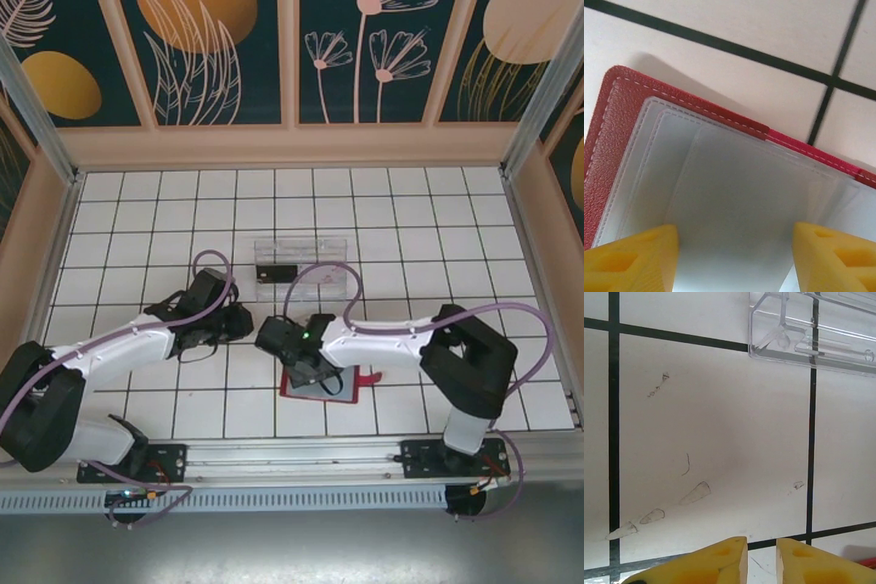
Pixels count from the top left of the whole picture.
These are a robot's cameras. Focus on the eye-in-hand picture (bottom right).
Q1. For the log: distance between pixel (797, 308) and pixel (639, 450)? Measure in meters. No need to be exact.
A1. approximately 0.11 meters

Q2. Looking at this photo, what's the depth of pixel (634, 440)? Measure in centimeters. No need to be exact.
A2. approximately 13 centimeters

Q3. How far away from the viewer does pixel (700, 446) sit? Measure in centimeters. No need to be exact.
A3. approximately 14 centimeters

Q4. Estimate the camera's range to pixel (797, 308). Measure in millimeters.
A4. approximately 152 millimeters

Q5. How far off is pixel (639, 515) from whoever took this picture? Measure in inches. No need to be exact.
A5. approximately 5 inches

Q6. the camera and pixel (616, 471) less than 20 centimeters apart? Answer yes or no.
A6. yes

